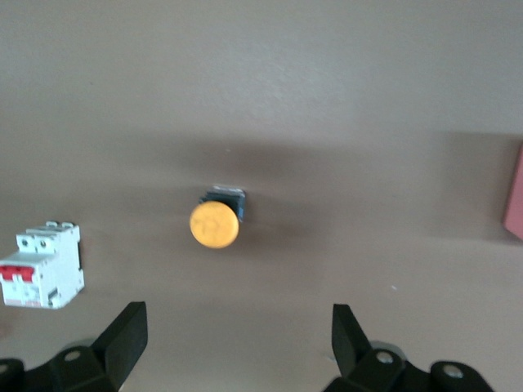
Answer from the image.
how far is the hand from the yellow button at [215, 224] at the finger tips
10.4 centimetres
